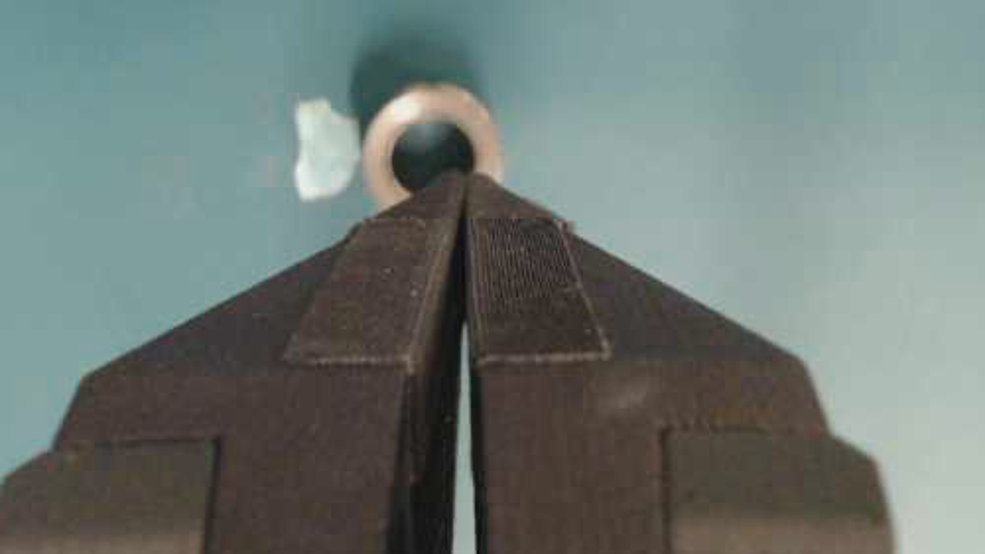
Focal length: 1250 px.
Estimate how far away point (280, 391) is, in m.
0.078
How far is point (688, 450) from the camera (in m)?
0.073
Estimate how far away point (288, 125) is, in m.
0.205
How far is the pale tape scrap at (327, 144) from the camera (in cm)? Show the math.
True size ~ 1.6 cm
Edges: (327, 101), (327, 198)
Size in pixels = 198 - 101 = 97 px
Distance = focal length * true size / size in pixels = 1250 * 1.6 / 97 = 20.6 cm
